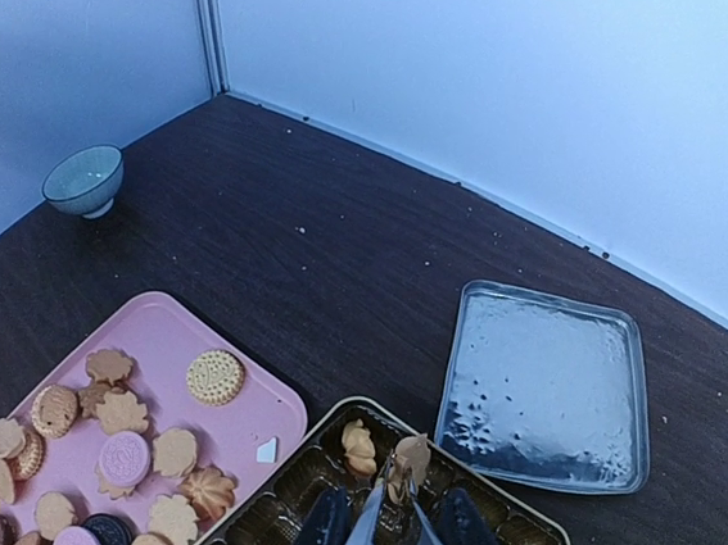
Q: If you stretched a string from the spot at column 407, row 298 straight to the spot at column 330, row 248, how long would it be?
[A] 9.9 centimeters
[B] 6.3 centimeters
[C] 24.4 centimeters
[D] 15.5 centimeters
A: [A]
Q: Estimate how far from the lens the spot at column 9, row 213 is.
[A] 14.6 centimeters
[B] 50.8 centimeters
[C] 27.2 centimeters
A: [B]
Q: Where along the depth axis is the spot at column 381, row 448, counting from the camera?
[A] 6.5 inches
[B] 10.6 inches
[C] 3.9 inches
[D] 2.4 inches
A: [B]
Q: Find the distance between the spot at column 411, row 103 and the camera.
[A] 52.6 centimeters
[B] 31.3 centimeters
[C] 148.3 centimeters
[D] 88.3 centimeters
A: [A]
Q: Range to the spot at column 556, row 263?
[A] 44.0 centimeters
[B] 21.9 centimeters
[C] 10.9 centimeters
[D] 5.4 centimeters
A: [A]
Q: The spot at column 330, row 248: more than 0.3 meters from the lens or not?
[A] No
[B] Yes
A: [B]
